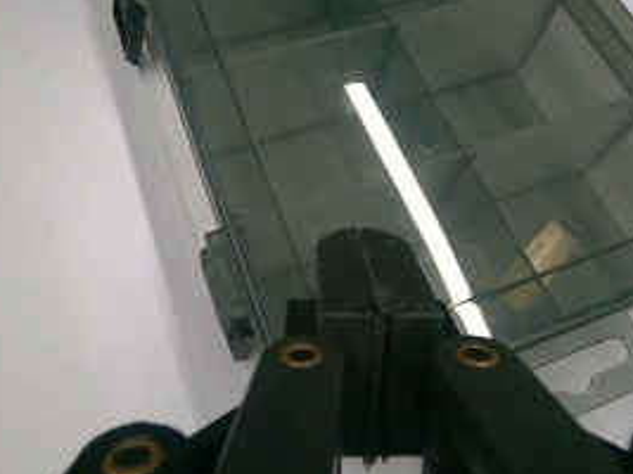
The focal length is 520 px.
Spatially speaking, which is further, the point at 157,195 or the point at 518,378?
the point at 157,195

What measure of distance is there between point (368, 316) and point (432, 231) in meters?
0.057

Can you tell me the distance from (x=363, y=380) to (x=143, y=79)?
15.6cm

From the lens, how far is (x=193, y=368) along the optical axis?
15.0 cm

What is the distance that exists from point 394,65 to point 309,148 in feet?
0.136

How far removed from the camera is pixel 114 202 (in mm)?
170

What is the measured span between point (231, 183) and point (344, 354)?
6.0 centimetres

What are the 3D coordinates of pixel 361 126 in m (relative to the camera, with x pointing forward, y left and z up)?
(0.186, -0.016, 0.040)

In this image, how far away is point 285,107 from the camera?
16.9cm

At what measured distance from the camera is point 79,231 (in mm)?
165

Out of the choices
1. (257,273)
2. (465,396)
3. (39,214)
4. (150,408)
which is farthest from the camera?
(39,214)

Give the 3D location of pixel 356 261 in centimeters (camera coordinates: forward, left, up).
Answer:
(9.3, -0.7, -0.5)

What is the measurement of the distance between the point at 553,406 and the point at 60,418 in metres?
0.132

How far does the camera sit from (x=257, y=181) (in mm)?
124

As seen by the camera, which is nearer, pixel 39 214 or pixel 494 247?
pixel 494 247

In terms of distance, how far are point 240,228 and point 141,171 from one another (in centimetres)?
7.3

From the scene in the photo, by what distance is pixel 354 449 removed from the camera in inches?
3.18

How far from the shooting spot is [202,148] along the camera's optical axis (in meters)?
0.128

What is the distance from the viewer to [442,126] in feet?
0.465

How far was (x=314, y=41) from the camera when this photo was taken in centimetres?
14.8

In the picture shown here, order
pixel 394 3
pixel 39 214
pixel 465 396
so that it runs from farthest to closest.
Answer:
1. pixel 394 3
2. pixel 39 214
3. pixel 465 396

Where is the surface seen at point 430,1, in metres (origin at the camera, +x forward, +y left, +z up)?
(0.215, -0.047, 0.098)

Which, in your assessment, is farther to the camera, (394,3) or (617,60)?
(394,3)
